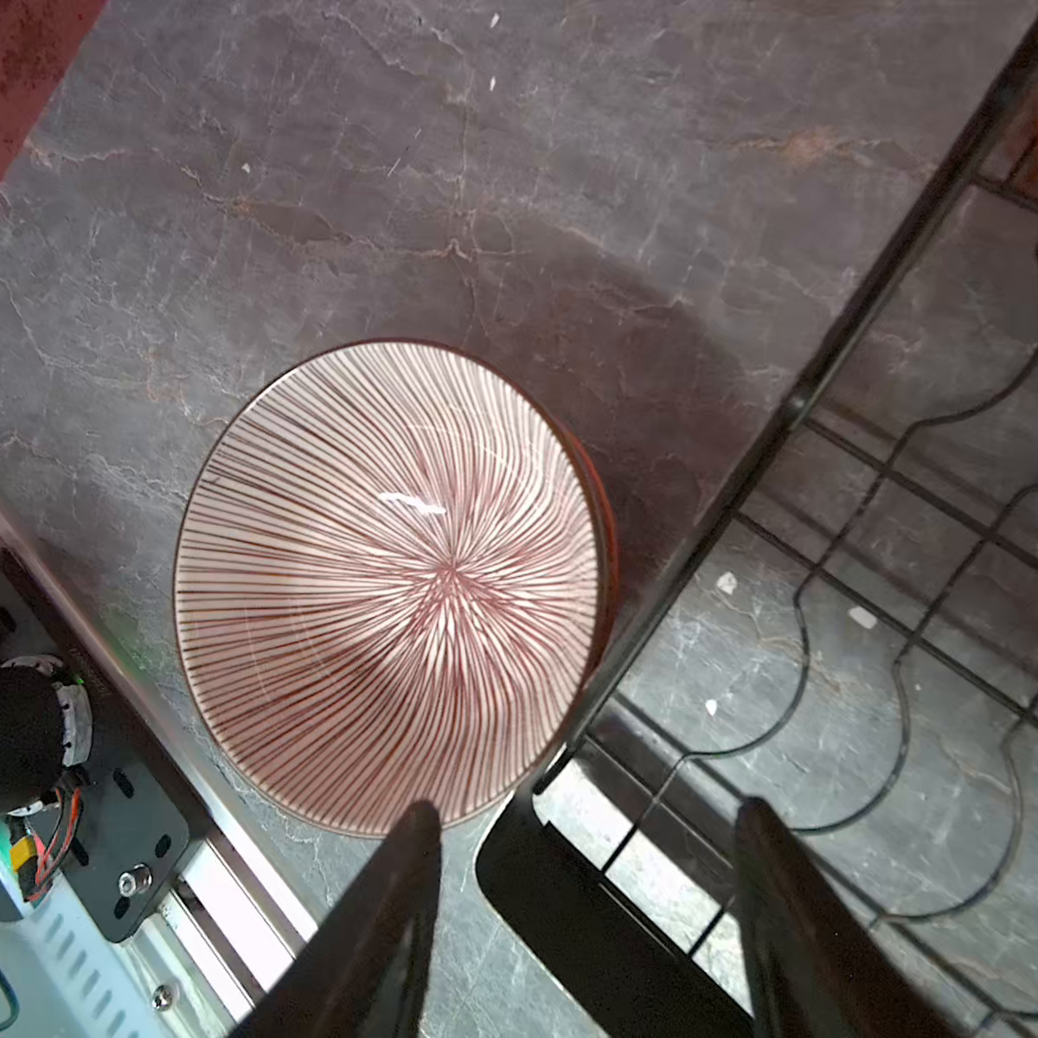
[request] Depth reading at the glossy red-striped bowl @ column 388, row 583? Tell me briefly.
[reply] Looks like 7.5 inches.
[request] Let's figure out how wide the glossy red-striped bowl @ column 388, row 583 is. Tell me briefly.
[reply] It measures about 4.6 inches.
